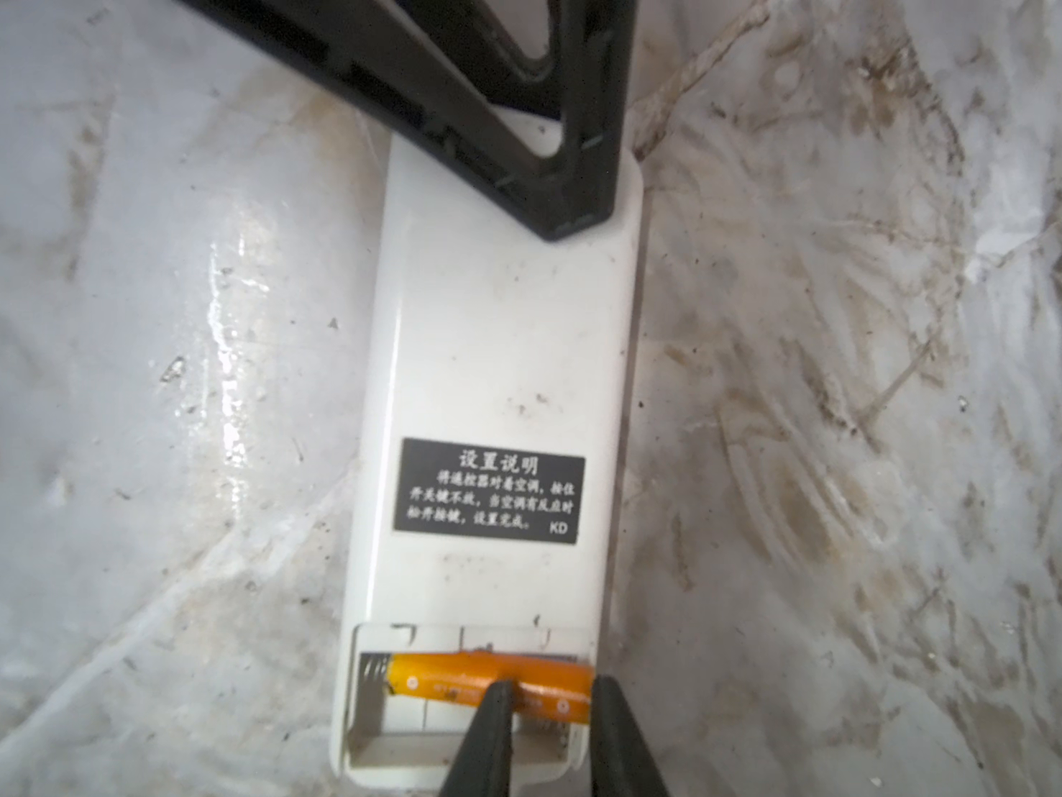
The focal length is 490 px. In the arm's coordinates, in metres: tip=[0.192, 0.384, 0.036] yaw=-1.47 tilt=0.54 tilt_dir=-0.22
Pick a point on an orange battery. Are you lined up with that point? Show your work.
Orange battery: at (449, 685)
Spot straight below the gripper: (545, 703)
Error right in the image: about -0.019 m
Error up in the image: about 0.004 m
Image right, in the arm's axes = (cos(yaw), sin(yaw)) = (cos(-1.47), sin(-1.47)) = (0.101, -0.995)
Image up, in the arm's axes = (-sin(yaw), cos(yaw)) = (0.995, 0.101)
Move = error right * image right + error up * image up = -0.019 * (0.101, -0.995) + 0.004 * (0.995, 0.101) = (0.002, 0.019) m
Target = tip + move = (0.192, 0.384) + (0.002, 0.019) = (0.194, 0.403) m
Length of the move = sqrt(0.002^2 + 0.019^2) = 0.019 m
Lined up (within 0.02 m)? 0.019 < 0.02, so yes
